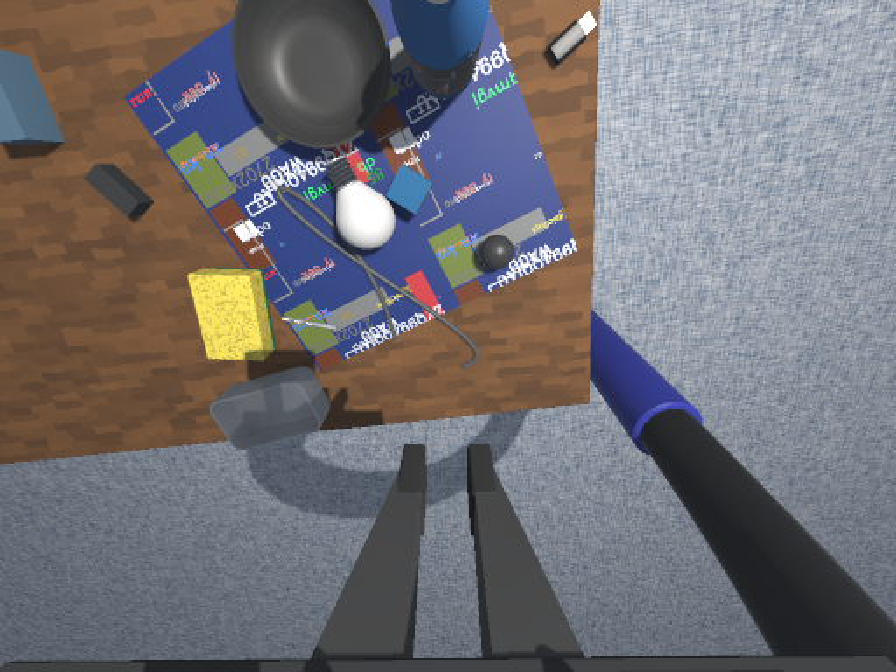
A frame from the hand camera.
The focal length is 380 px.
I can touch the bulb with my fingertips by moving 8.1 centimeters left, 5.1 centimeters up and 28.6 centimeters forward.
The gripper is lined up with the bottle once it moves 0.2 centimeters left and 15.2 centimeters up.
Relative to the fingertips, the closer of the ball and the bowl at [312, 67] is the ball.
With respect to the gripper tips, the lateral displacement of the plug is 11.2 centimeters right.
